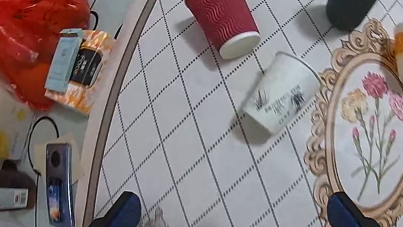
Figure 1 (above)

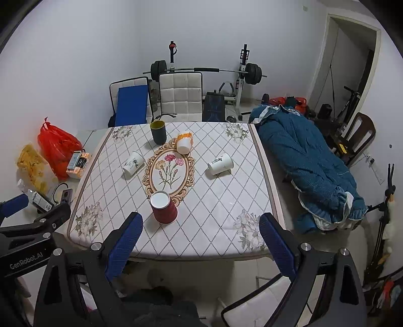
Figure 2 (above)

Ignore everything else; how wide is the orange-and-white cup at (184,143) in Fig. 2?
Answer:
approximately 7.7 cm
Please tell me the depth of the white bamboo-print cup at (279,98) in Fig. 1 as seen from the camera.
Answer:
approximately 25.8 cm
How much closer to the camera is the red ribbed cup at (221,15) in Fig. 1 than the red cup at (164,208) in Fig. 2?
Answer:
16.6 cm
